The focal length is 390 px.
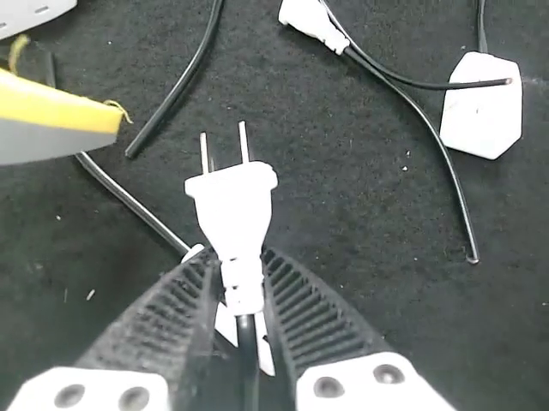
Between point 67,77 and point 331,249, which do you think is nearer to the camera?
point 331,249

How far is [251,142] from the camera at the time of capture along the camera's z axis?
188mm

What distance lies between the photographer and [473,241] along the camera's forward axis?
0.174 meters

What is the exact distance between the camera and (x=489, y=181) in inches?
7.46

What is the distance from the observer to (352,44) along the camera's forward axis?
205mm

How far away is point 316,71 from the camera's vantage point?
0.671 feet

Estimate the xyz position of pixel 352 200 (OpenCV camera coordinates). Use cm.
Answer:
(3.9, 0.0, 18.1)

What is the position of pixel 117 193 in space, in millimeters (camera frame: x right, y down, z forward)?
(-67, -3, 172)

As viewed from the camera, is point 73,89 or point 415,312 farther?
point 73,89

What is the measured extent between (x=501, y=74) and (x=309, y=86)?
9.1 centimetres

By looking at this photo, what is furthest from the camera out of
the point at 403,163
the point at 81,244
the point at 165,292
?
the point at 403,163

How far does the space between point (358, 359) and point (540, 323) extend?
133mm

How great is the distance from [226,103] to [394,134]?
0.085 metres

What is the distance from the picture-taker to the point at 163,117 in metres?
0.187

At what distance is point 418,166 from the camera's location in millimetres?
189

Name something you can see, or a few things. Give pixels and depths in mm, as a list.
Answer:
- white two-prong plug [229, 189]: 118 mm

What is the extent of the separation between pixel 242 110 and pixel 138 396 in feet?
0.479

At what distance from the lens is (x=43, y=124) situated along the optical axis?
96 millimetres
